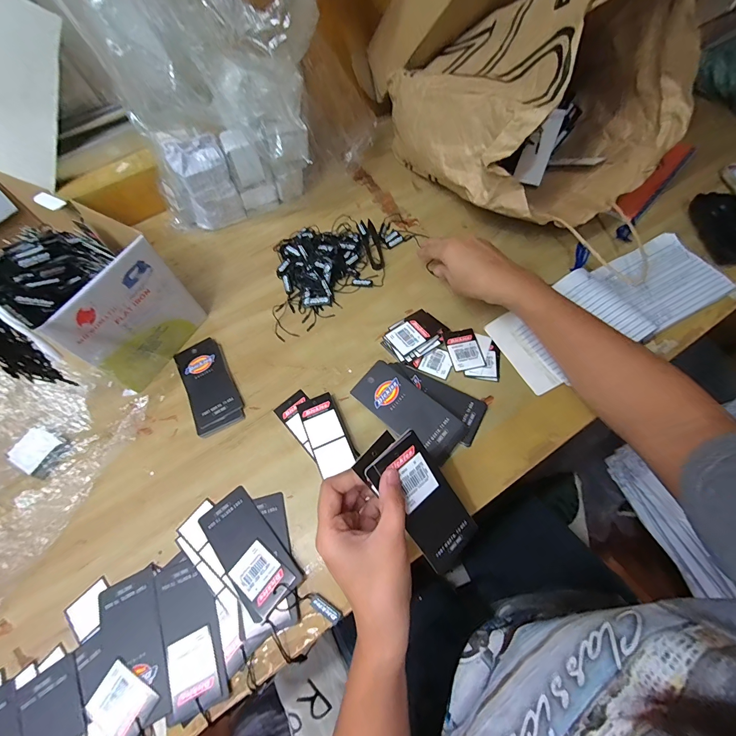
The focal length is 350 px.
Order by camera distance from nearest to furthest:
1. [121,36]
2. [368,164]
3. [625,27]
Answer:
[121,36], [625,27], [368,164]

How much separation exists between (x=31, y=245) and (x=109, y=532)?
277 millimetres

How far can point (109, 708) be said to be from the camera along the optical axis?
0.272 metres

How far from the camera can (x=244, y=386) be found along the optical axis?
40.1 cm

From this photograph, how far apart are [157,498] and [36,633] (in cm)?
13.5

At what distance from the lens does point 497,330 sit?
407mm

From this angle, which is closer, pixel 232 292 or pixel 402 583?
pixel 402 583

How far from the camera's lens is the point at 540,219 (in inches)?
16.05

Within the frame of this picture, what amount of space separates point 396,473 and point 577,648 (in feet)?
0.526

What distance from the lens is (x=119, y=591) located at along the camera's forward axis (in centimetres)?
31.1

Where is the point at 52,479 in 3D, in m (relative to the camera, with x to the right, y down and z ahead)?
(-0.327, 0.116, 0.362)

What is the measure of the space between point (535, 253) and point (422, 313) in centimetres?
19.5

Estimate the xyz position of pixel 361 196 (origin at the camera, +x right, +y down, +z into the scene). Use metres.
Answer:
(-0.011, -0.264, 0.538)

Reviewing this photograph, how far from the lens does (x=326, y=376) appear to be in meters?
0.399

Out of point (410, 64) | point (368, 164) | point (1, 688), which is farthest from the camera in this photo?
point (368, 164)

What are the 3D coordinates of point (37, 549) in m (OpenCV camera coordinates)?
(-0.318, 0.175, 0.335)

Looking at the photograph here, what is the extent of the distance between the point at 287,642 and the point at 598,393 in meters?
0.350

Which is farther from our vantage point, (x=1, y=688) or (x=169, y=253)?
(x=169, y=253)

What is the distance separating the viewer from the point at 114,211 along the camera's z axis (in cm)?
52.3

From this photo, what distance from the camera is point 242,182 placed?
483 millimetres

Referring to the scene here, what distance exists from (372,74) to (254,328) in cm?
46.6

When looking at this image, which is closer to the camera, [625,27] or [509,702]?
[509,702]

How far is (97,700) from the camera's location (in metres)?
0.276
